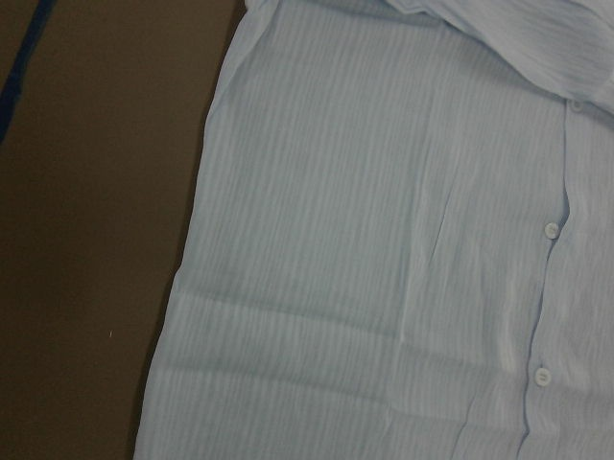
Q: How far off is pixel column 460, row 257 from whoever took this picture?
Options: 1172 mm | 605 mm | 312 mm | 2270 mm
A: 312 mm
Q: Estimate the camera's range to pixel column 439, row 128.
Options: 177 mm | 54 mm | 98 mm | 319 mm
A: 319 mm
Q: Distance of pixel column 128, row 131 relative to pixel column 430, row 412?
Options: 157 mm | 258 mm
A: 258 mm
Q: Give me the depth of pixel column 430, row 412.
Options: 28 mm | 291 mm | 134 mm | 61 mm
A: 291 mm
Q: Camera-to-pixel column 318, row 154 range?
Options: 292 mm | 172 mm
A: 292 mm
